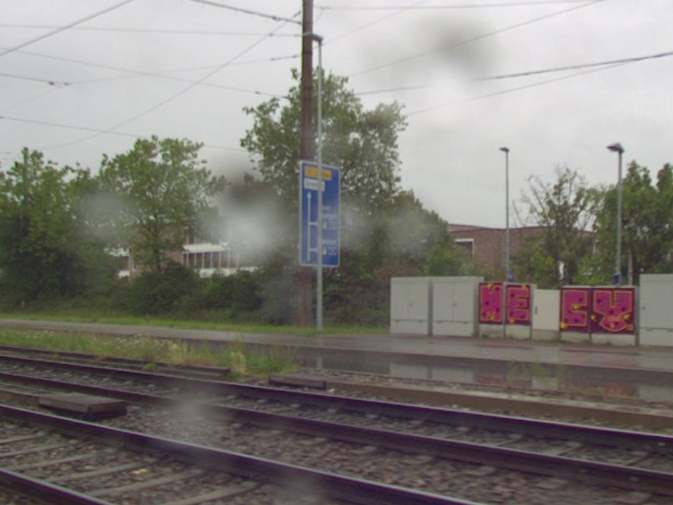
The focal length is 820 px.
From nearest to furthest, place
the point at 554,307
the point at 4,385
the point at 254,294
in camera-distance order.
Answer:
the point at 4,385 < the point at 554,307 < the point at 254,294

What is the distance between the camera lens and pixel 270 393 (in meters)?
11.2

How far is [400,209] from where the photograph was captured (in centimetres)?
5614

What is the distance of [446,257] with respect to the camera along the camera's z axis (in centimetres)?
5469

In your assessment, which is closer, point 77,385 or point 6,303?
point 77,385

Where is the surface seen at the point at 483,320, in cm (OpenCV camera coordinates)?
(394, 177, 2174)

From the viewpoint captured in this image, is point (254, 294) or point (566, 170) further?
point (566, 170)

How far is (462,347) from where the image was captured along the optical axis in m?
18.7

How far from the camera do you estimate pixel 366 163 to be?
45777 millimetres

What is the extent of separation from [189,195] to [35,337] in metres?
32.0

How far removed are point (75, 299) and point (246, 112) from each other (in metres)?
21.0

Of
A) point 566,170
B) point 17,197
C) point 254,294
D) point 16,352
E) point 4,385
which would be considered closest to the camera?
point 4,385

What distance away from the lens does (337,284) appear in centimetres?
4510

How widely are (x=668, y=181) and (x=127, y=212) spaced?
32.7 m

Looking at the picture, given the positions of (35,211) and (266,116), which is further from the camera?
(35,211)

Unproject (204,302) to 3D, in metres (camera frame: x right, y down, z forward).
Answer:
(-7.94, 2.95, 50.12)

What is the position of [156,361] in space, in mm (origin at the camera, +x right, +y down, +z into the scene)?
(-3227, 1926, 14924)

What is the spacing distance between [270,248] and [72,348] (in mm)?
24838

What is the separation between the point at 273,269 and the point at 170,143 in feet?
37.7

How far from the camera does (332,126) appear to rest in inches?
1818

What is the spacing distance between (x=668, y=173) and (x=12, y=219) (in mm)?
44417

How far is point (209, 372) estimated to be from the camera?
44.3 ft

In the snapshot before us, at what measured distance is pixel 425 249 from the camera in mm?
55855
